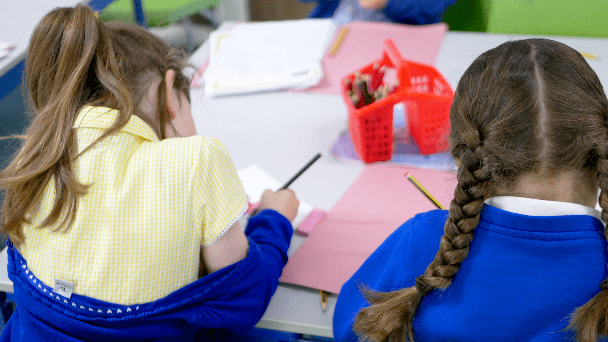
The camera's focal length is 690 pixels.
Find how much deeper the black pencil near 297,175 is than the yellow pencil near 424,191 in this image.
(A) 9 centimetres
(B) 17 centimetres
B
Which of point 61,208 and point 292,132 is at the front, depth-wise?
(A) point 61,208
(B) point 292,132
A
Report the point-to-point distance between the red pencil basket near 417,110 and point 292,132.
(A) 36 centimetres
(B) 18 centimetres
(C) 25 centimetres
C
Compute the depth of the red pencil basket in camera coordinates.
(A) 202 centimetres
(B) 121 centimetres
B
